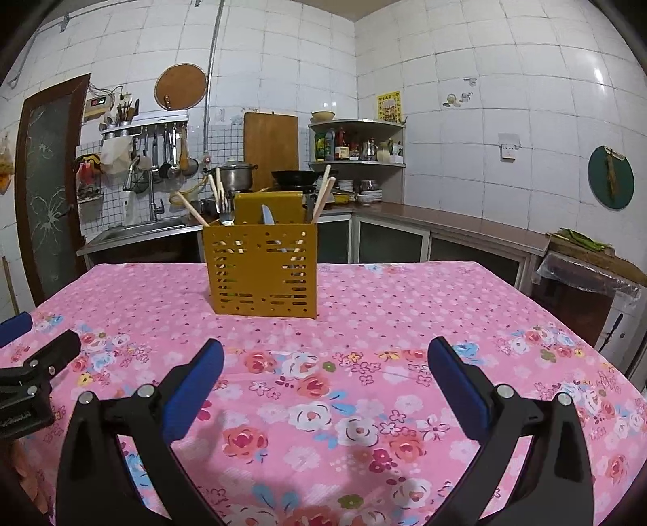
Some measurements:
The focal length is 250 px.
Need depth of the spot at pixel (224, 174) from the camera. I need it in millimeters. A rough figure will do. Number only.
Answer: 1178
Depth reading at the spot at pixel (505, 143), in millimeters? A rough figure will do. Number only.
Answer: 1066
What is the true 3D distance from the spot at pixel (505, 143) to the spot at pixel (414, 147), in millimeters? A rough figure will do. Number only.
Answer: 716
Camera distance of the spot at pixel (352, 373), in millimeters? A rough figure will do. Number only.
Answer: 235
